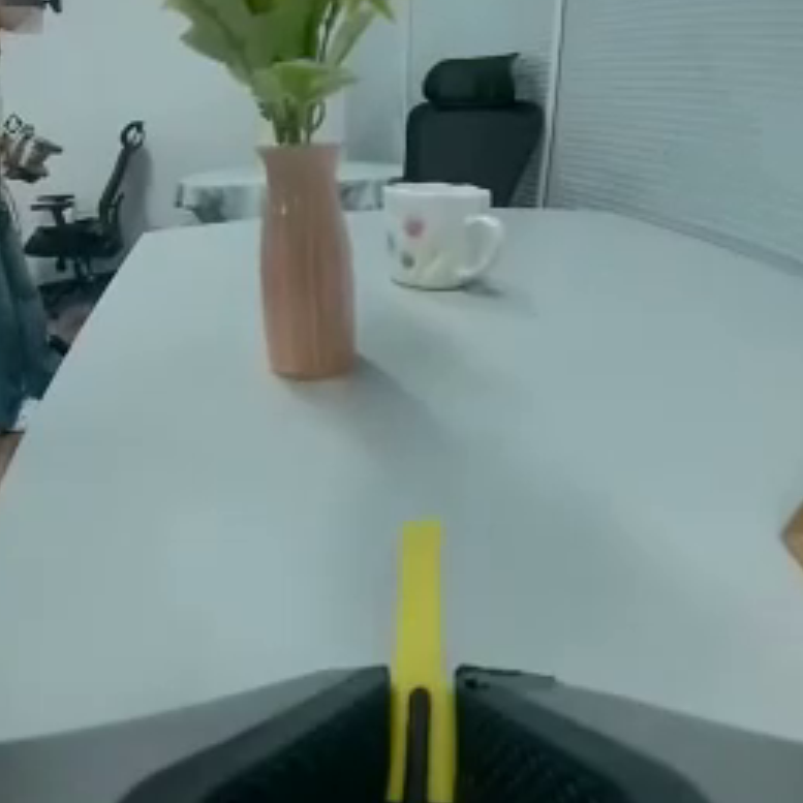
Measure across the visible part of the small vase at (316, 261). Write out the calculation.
True span ≈ 4.9 cm
Edges: (262, 265), (348, 259)
Apparent span = √((348 − 262)² + (265 − 259)²) = 86 px
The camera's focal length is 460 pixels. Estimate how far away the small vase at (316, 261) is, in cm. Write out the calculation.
Distance = focal length × true span ÷ apparent span = 460 × 4.9 ÷ 86 = 26.2 cm
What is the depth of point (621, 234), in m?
0.767
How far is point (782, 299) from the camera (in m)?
0.503
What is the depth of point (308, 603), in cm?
14.8
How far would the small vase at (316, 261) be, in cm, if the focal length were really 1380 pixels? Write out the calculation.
Distance = focal length × true span ÷ apparent span = 1380 × 4.9 ÷ 86 = 78.6 cm
